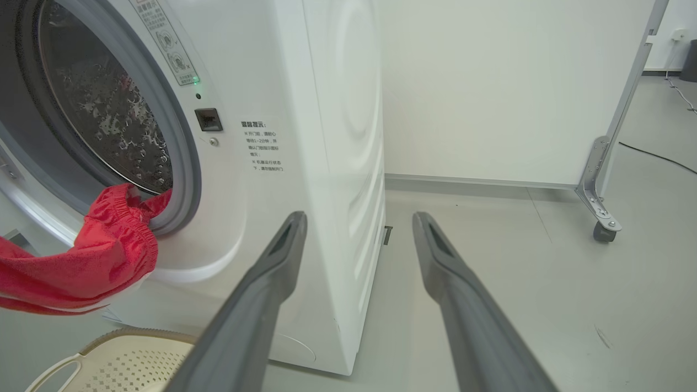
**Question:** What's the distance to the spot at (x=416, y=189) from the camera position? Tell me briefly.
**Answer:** Close to 1020 mm.

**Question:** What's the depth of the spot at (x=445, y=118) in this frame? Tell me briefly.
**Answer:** 815 mm or so.

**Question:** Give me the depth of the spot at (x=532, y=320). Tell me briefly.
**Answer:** Estimated at 538 mm.

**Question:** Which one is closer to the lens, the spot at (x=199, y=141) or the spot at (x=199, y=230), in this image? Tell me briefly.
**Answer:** Closer: the spot at (x=199, y=141)

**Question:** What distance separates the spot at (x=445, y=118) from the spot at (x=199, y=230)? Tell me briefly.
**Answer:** Just about 721 mm.

